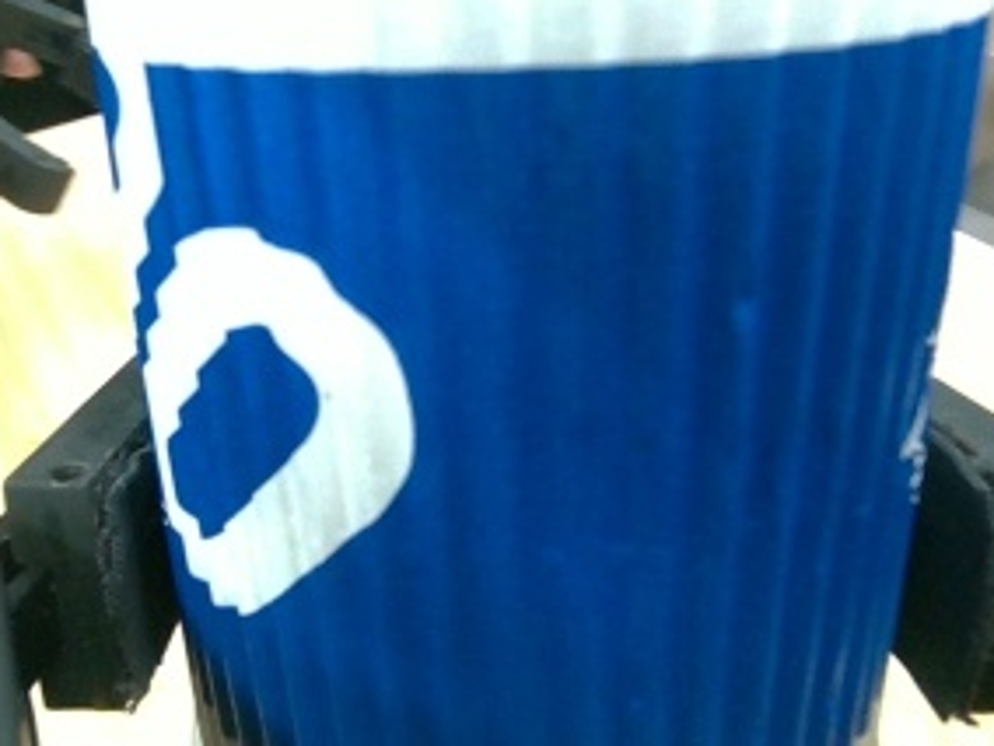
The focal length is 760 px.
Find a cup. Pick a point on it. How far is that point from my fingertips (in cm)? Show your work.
Where the fingertips would meet: pixel (503, 369), depth: about 11.2 cm
Cup: pixel (544, 362), depth: about 4.6 cm
Forward = object depth - fingertip depth = 4.6 - 11.2 = -6.6 cm
Right of the fingertips: about -0.3 cm
Down from the fingertips: about -0.4 cm
Straight-line distance = sqrt(forward^2 + right^2 + down^2) = sqrt((-6.6)^2 + (-0.3)^2 + (-0.4)^2) = 6.6 cm
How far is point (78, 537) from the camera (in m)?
0.064
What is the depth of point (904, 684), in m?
0.245
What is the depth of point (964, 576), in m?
0.068
